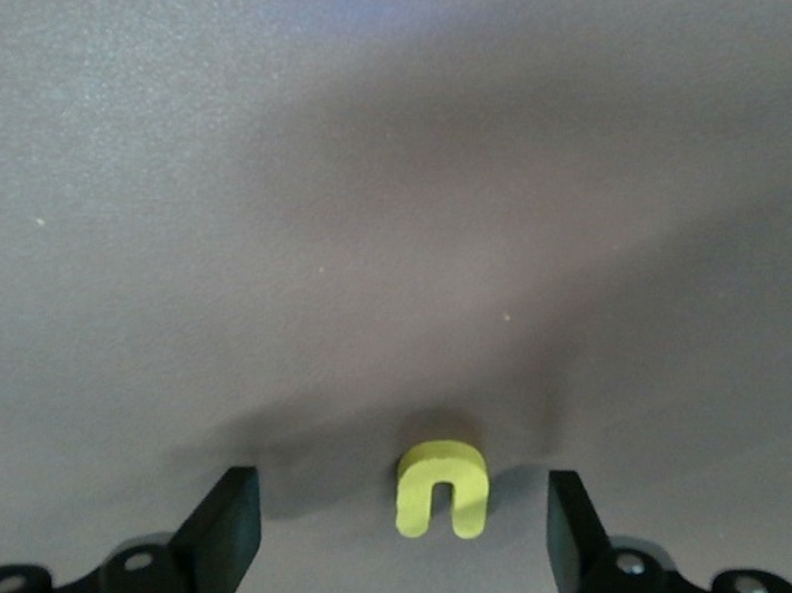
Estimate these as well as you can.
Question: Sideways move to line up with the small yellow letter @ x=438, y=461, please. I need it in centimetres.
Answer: right 0.8 cm

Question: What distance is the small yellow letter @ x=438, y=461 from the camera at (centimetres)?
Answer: 14.5 cm

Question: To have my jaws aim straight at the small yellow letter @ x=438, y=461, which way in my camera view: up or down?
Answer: up

